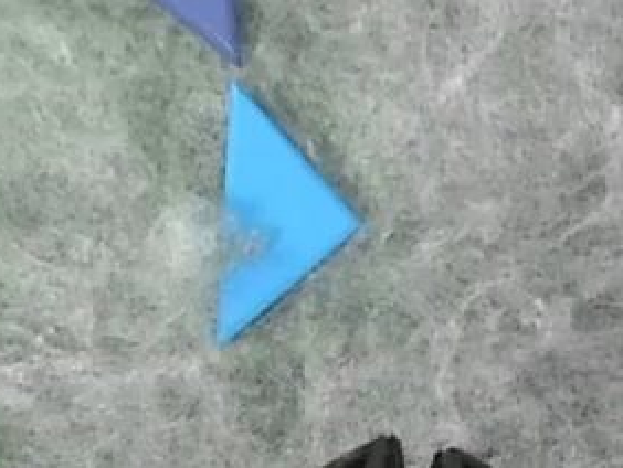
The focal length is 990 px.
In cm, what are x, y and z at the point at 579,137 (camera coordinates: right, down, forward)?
(5.1, -1.9, 18.9)

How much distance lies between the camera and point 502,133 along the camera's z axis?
7.47 inches

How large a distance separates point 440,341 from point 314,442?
0.031 metres

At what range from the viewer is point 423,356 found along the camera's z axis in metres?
0.189

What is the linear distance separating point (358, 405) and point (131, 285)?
0.156 ft

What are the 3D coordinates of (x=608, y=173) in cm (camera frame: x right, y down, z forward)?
(5.7, -1.2, 18.8)

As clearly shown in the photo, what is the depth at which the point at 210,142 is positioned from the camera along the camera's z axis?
19.4 centimetres

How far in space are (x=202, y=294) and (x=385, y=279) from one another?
3.4 centimetres

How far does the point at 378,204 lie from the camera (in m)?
0.191

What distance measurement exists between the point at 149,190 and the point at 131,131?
1.1cm

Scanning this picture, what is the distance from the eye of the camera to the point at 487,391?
0.617 feet

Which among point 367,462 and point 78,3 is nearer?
point 367,462

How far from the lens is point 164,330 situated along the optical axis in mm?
193

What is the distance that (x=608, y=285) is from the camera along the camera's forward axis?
18.7 centimetres

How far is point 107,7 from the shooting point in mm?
196

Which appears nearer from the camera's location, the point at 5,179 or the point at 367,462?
the point at 367,462

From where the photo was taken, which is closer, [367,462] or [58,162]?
[367,462]

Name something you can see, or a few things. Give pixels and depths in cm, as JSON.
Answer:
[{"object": "small light-blue triangle", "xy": [275, 219], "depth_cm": 18.7}]
